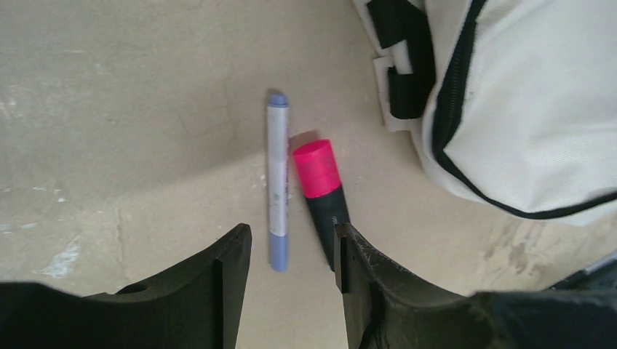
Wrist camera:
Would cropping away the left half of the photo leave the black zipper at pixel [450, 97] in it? yes
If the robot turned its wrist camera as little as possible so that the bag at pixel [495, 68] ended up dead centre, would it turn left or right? right
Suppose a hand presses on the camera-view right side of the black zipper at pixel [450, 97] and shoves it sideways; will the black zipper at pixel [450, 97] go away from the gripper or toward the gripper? toward the gripper
